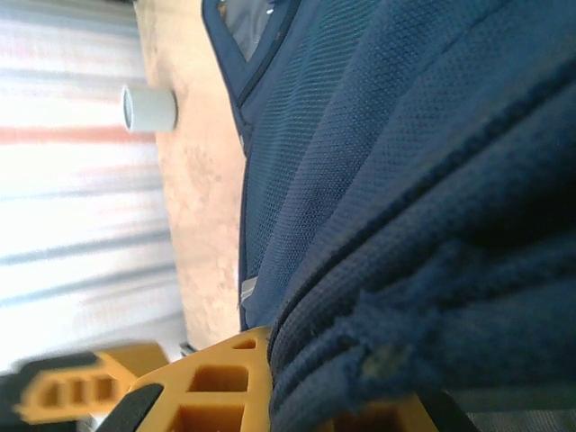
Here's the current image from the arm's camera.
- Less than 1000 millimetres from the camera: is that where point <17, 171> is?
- yes
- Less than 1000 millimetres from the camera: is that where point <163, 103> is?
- yes
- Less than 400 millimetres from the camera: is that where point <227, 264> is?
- no
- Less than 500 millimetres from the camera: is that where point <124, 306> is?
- no
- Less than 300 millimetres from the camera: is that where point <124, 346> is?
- yes
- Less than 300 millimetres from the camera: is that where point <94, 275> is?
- no
